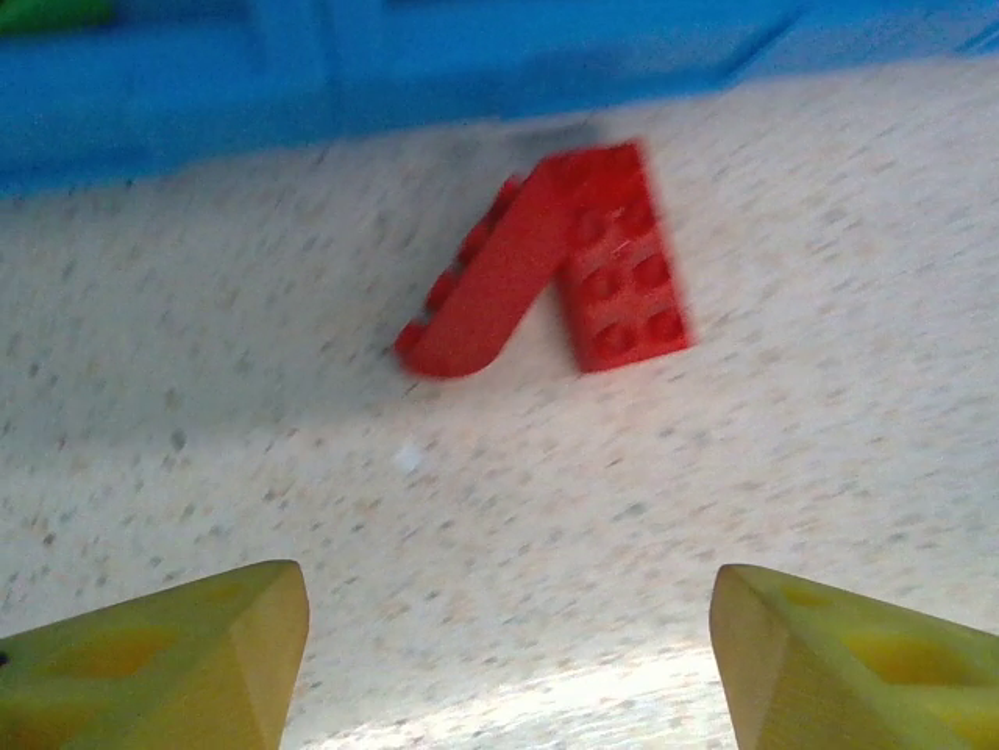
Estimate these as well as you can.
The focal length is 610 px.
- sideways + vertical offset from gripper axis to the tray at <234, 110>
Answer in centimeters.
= left: 5.7, then up: 6.5
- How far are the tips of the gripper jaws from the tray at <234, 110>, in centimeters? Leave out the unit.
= 11.0
